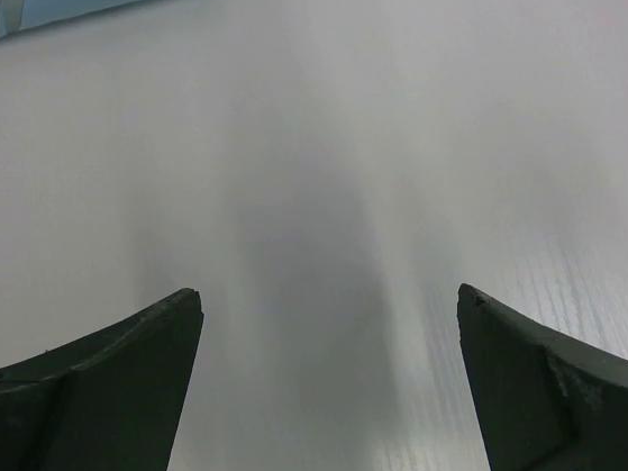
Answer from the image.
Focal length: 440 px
Query: Next, the distance between pixel column 217, row 340 and the counter at column 408, row 141. Answer in a sentence.
Result: A straight line from pixel column 217, row 340 to the counter at column 408, row 141 would be 4.9 inches long.
Query: Next, the distance between pixel column 487, row 343 and pixel column 411, row 164. Answer in a sentence.
Result: A straight line from pixel column 487, row 343 to pixel column 411, row 164 would be 4.1 inches long.
Query: Next, the distance between pixel column 554, row 389 and pixel column 516, row 125. Answer in a sentence.
Result: A straight line from pixel column 554, row 389 to pixel column 516, row 125 would be 6.0 inches long.
Query: Next, the distance between pixel column 412, row 378 and pixel column 312, row 37. Answer in a sentence.
Result: A straight line from pixel column 412, row 378 to pixel column 312, row 37 would be 6.6 inches long.
Query: what's the gap in depth from pixel column 487, row 343 to pixel column 411, row 164
Answer in a sentence.
Result: Taking pixel column 487, row 343 as the reference, pixel column 411, row 164 is farther away by 3.4 inches.
Query: Okay, pixel column 516, row 125 versus pixel column 554, row 389: which one's closer to the camera? Answer in a sentence.
Result: Looking at pixel column 516, row 125 and pixel column 554, row 389, what sits nearer the lens is pixel column 554, row 389.
Query: From this vantage point, how far off is pixel column 217, row 340? Answer in a sentence.
Result: Seen from the camera, pixel column 217, row 340 lies at a depth of 7.6 inches.
Query: Which has the larger distance to the camera, pixel column 312, row 37 or pixel column 412, row 378? Answer in a sentence.
Result: In this photo, of pixel column 312, row 37 and pixel column 412, row 378, the more distant one is pixel column 312, row 37.
